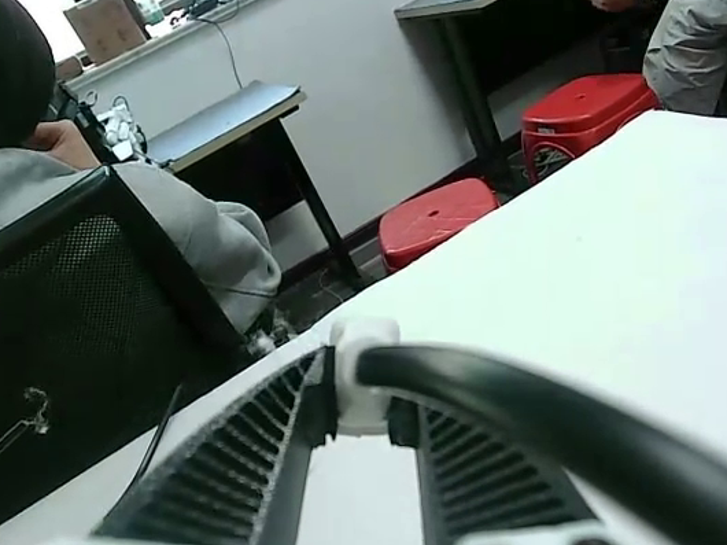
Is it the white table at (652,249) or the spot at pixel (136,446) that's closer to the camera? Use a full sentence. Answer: Of the white table at (652,249) and the spot at pixel (136,446), the camera is closer to the white table at (652,249).
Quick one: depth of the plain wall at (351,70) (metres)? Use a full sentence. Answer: The plain wall at (351,70) sits 1.653m from the camera.
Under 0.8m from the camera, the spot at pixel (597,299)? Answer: yes
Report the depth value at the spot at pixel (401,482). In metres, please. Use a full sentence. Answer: The distance from the camera to the spot at pixel (401,482) is 0.325m.
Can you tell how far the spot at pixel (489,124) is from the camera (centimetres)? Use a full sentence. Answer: The distance between the lens and the spot at pixel (489,124) is 170.0cm.
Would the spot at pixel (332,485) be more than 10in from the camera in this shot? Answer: yes
